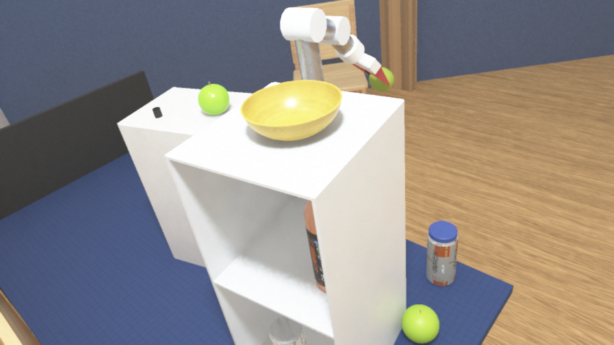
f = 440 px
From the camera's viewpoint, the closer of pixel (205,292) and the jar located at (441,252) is the jar located at (441,252).
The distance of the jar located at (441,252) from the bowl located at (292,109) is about 51.2cm.
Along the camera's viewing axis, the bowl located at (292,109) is 67.7cm out.
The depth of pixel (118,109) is 170.7cm.
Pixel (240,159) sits 59.3cm from the camera.
